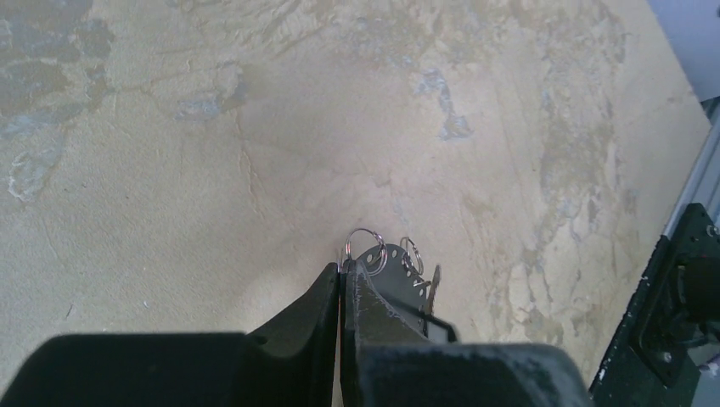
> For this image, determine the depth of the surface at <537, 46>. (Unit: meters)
0.327 meters
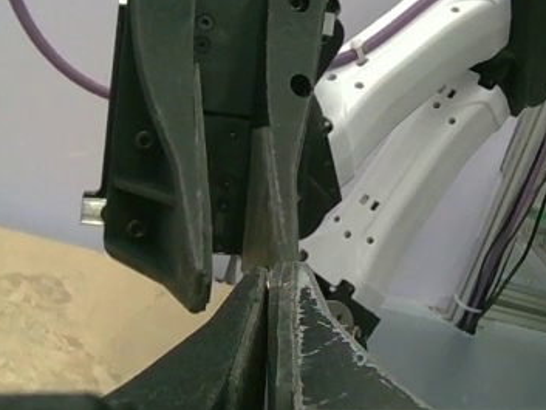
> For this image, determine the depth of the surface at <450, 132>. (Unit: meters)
0.480 meters
